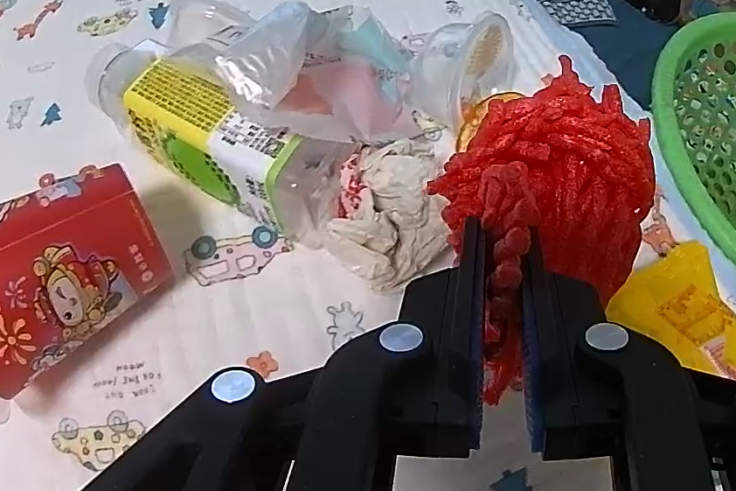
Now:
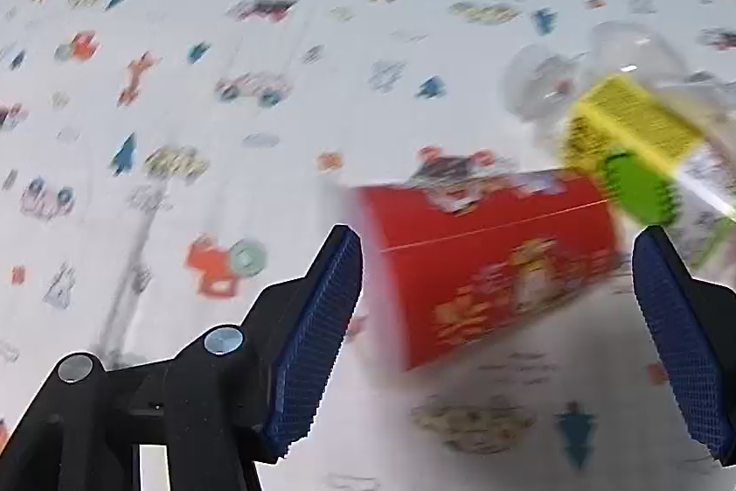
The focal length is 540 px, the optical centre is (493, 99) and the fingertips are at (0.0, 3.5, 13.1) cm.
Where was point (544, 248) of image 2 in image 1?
[59, 255]
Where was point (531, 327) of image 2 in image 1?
[125, 336]
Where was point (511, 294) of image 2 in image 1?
[46, 306]
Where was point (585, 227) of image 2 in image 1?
[114, 223]
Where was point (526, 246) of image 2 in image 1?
[45, 256]
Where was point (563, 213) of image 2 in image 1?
[80, 215]
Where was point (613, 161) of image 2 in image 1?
[168, 145]
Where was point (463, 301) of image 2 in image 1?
out of view
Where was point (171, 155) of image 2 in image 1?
out of view
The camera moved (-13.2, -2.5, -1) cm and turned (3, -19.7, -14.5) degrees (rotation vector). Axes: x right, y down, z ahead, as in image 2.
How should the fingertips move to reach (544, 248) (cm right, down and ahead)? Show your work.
Match in image 1: (59, 255)
Lens distortion: too large to triangulate
Depth by eye ≈ 20.2 cm
Right of the camera = (x - centre x) · depth / focal length = (544 - 493) · 20.2 / 540 = 1.9 cm
Down from the camera = (y - centre y) · depth / focal length = (248 - 99) · 20.2 / 540 = 5.6 cm
From the fingertips = (right, down, depth) - fingertips = (1.9, 5.6, 20.2) - (0.0, 3.5, 13.1) = (1.9, 2.1, 7.1) cm
Between the fingers? no
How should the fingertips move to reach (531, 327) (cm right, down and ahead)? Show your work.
Match in image 1: (125, 336)
Lens distortion: too large to triangulate
Depth by eye ≈ 23.6 cm
Right of the camera ≈ 1.8 cm
Down from the camera ≈ 10.7 cm
From the fingertips = (right, down, depth) - fingertips = (1.8, 10.7, 23.6) - (0.0, 3.5, 13.1) = (1.8, 7.2, 10.5) cm
Between the fingers? no
